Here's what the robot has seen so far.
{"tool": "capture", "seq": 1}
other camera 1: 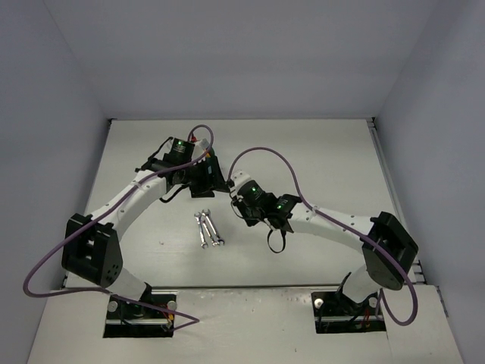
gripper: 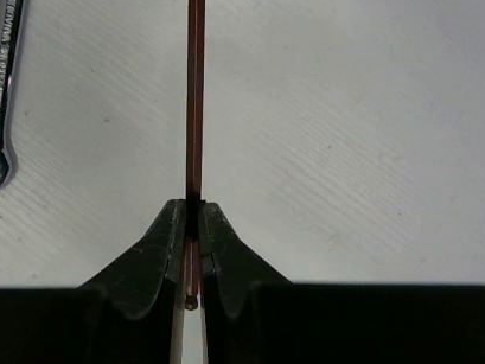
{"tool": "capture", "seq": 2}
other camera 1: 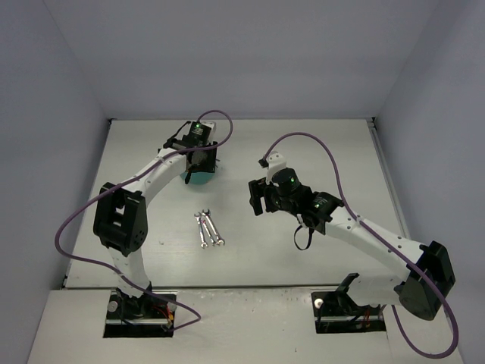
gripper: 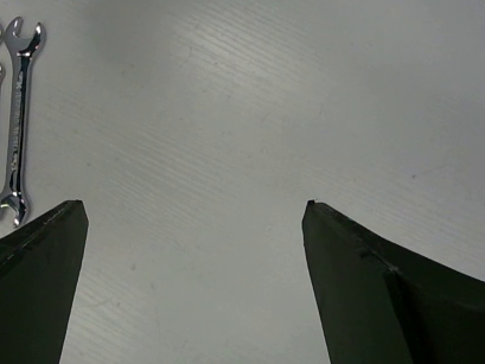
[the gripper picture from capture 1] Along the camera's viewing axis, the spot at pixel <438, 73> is 238 millimeters out.
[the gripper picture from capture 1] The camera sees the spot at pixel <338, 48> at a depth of 229 millimeters.
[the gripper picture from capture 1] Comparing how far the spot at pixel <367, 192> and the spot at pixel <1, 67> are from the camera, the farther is the spot at pixel <367, 192>.
